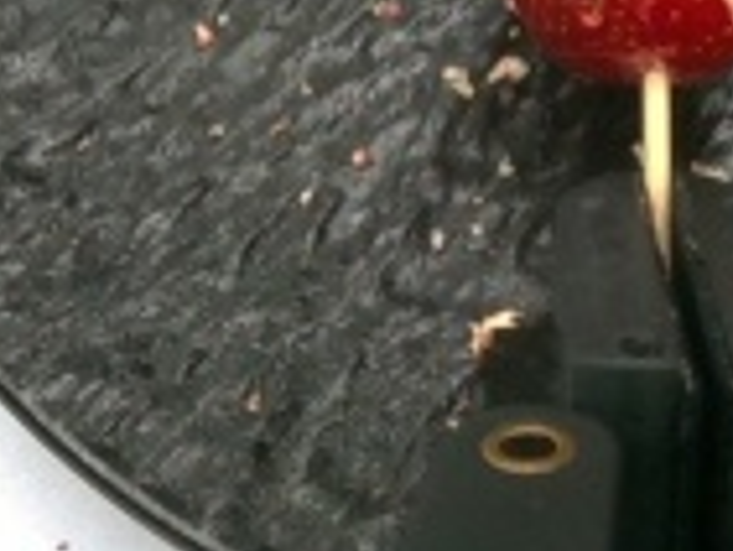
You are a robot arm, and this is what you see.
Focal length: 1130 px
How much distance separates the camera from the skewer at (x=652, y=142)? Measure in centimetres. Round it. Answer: 10 cm
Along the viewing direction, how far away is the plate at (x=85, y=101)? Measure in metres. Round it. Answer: 0.12 m
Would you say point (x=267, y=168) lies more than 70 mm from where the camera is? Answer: yes
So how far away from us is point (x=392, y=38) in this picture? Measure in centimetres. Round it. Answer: 13 cm
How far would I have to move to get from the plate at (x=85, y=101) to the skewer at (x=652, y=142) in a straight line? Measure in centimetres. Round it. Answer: 6 cm
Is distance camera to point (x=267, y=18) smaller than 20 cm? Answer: yes
